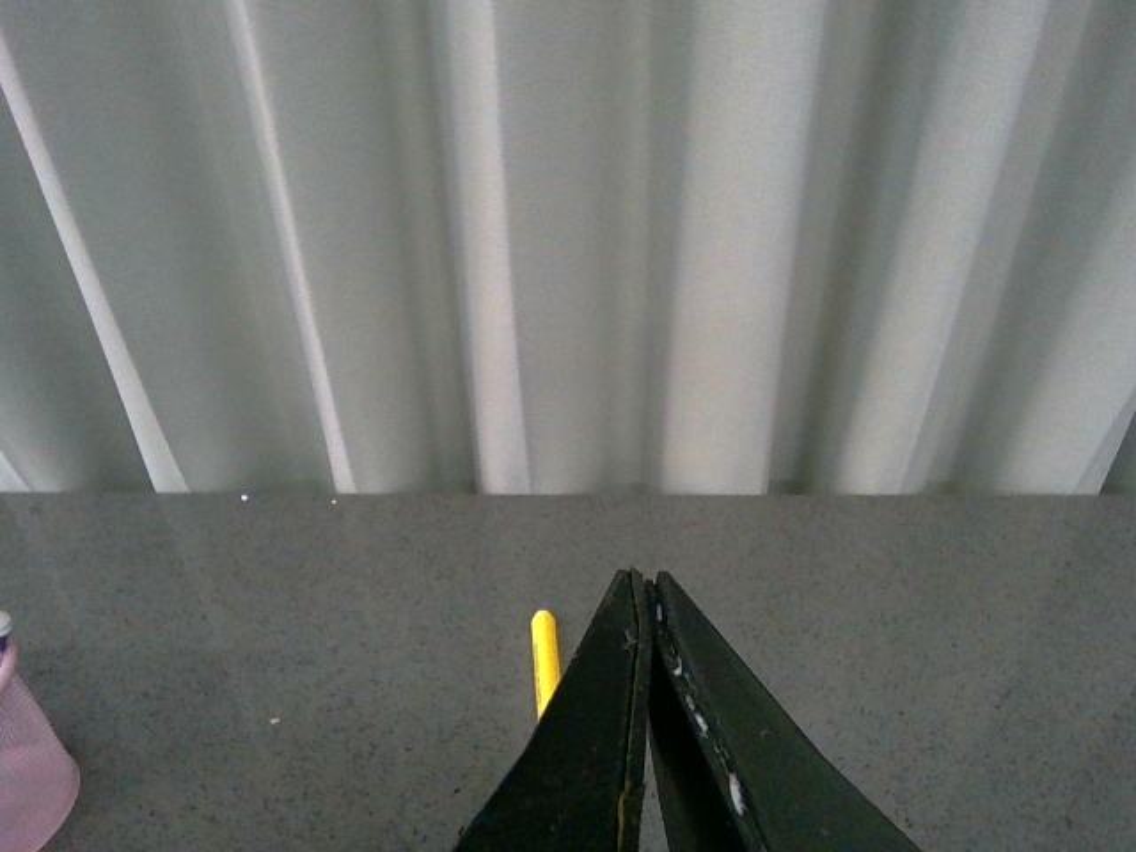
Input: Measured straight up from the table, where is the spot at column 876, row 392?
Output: 0.096 m
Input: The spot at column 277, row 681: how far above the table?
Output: 0.000 m
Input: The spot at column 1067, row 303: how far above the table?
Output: 0.167 m
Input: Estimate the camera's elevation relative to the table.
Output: 0.354 m
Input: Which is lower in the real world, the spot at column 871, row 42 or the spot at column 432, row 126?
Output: The spot at column 432, row 126
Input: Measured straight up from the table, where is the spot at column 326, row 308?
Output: 0.176 m
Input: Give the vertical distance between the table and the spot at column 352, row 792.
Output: 0.000 m
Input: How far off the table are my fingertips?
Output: 0.285 m
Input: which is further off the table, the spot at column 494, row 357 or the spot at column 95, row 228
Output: The spot at column 95, row 228
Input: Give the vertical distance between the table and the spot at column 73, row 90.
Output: 0.327 m
